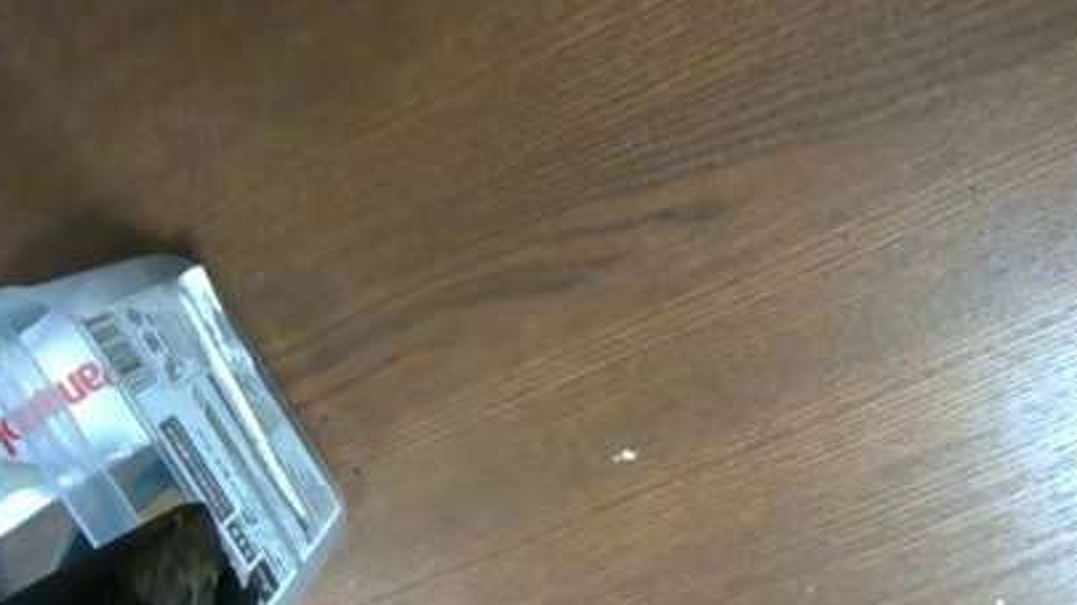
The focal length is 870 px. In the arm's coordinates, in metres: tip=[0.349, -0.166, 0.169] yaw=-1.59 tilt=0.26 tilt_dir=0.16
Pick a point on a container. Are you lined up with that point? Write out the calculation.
Container: pixel (22, 414)
Where the gripper would land: (669, 249)
Error right in the picture: about -0.140 m
Error up in the picture: about -0.021 m
Picture right, in the arm's axes = (cos(yaw), sin(yaw)) = (cos(-1.59), sin(-1.59)) = (-0.019, -1.000)
Picture up, in the arm's axes = (-sin(yaw), cos(yaw)) = (1.000, -0.019)
Move = error right * picture right + error up * picture up = -0.140 * (-0.019, -1.000) + (-0.021) * (1.000, -0.019) = (-0.018, 0.140) m
Goal = tip + move = (0.349, -0.166) + (-0.018, 0.140) = (0.331, -0.026) m
Distance to move = sqrt((-0.018)^2 + 0.140^2) = 0.141 m
Lined up (within 0.02 m)? 0.141 >= 0.02, so no
